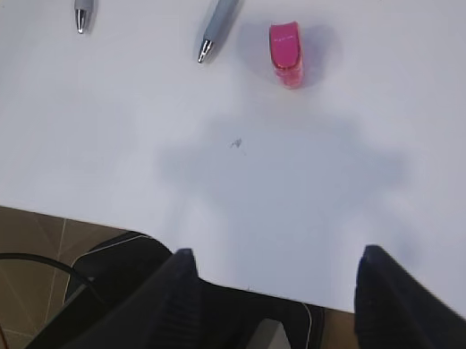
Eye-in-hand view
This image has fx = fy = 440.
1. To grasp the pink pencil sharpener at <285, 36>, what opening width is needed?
19 millimetres
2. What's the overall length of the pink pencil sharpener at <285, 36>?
41 millimetres
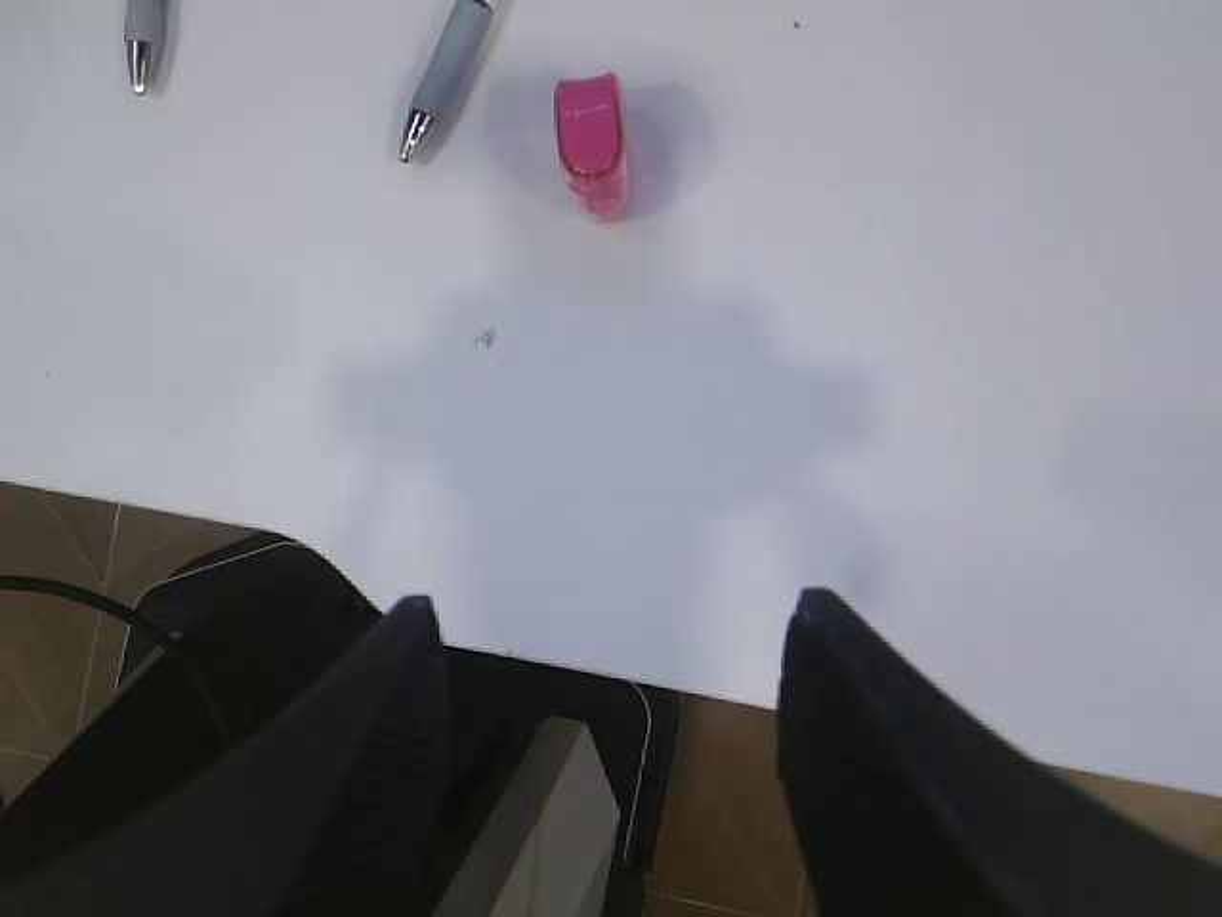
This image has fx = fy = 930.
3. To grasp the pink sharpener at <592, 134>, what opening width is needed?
18 millimetres
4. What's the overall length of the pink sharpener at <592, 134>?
40 millimetres
